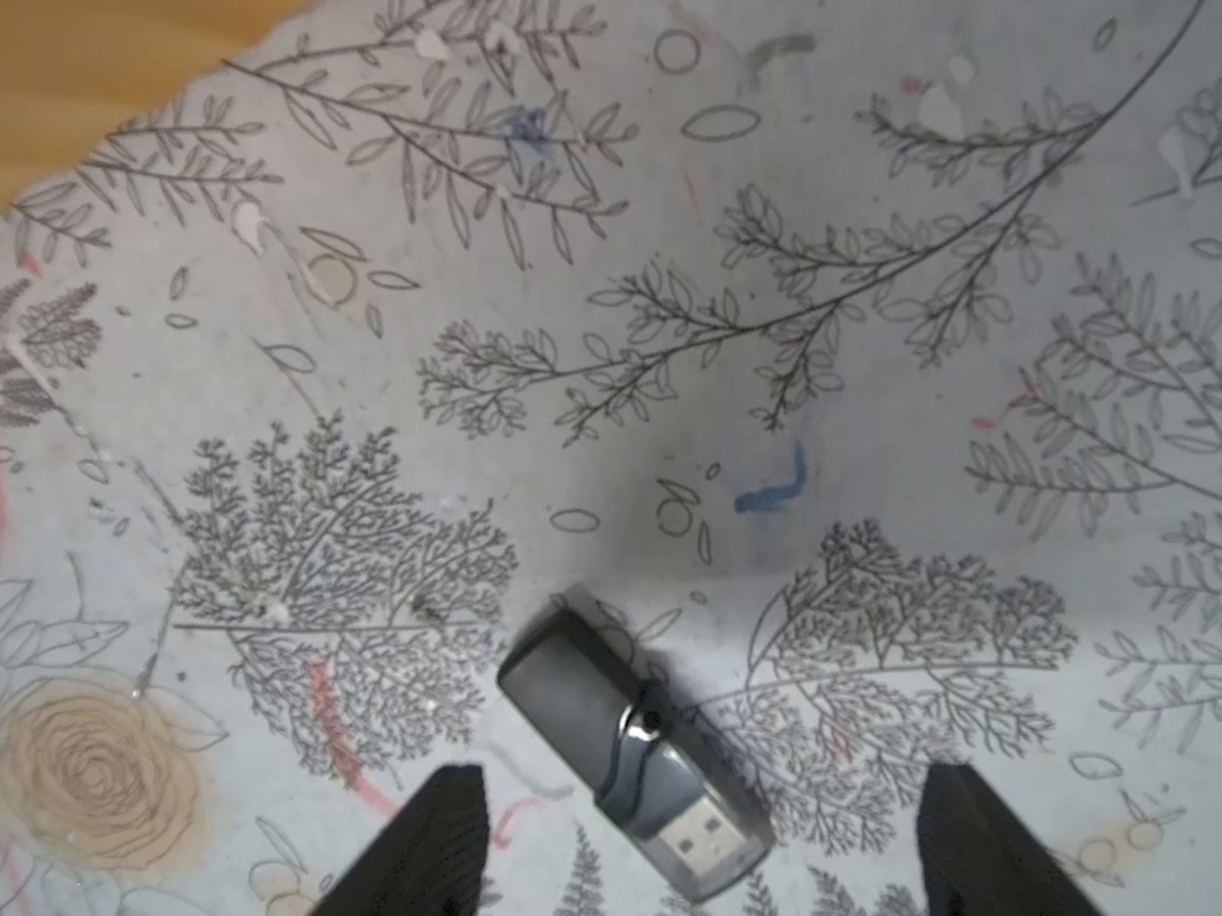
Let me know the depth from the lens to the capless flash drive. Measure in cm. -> 11.9 cm
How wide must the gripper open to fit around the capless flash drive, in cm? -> 2.0 cm
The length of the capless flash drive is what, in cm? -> 5.6 cm
